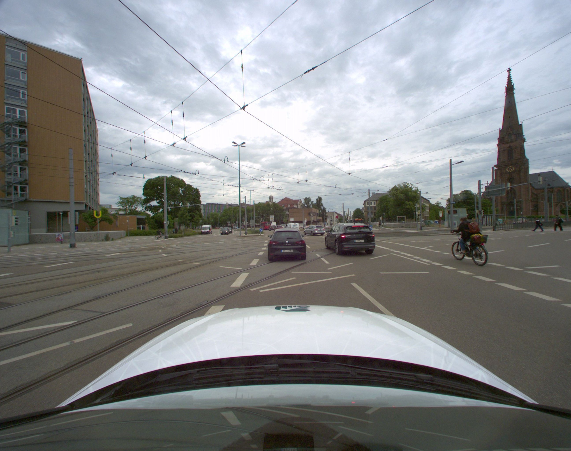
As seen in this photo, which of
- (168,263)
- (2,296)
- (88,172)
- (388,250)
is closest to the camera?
(2,296)

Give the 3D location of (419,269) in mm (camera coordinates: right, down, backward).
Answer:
(4214, 1436, -6904)

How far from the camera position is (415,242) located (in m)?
15.7

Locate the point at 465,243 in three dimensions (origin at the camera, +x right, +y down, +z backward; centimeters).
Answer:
(646, 71, -784)

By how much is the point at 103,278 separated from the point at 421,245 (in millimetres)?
15725

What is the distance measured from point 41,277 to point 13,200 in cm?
5486

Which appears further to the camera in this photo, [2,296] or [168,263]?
[168,263]

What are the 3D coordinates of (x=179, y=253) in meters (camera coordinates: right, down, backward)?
(-6.70, 1.76, -13.04)

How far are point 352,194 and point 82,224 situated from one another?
193ft

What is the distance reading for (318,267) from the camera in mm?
7608

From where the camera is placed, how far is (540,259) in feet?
26.6

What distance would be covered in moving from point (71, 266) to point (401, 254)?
14816 millimetres

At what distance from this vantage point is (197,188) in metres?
76.4

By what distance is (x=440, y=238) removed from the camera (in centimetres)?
1897

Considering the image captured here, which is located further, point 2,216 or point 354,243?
point 2,216

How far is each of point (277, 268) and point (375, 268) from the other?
11.0ft

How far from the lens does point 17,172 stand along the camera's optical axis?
4039cm

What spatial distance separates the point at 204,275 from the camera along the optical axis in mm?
6863

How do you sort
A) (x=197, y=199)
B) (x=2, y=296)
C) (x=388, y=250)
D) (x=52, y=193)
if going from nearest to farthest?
1. (x=2, y=296)
2. (x=388, y=250)
3. (x=52, y=193)
4. (x=197, y=199)

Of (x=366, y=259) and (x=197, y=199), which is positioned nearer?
(x=366, y=259)

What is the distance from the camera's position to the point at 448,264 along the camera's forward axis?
7593 mm

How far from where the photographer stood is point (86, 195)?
51440mm

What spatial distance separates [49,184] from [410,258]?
6364 centimetres
